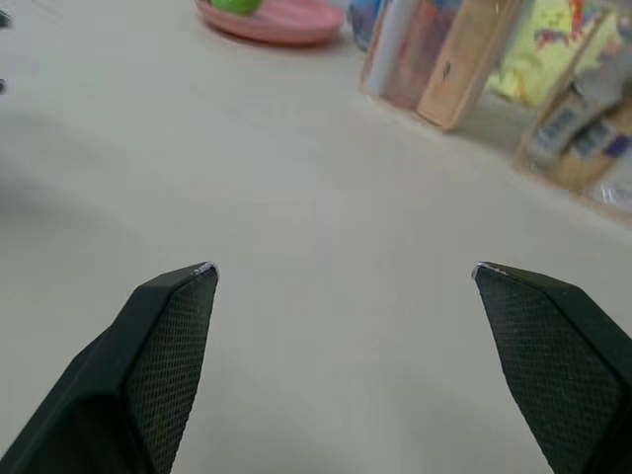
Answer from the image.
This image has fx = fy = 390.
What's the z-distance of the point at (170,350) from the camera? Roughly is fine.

7cm

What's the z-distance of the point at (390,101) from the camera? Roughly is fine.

39cm

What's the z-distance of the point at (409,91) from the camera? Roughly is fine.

38cm

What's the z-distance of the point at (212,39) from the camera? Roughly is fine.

46cm

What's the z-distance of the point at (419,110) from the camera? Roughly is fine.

38cm

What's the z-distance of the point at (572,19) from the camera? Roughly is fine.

46cm

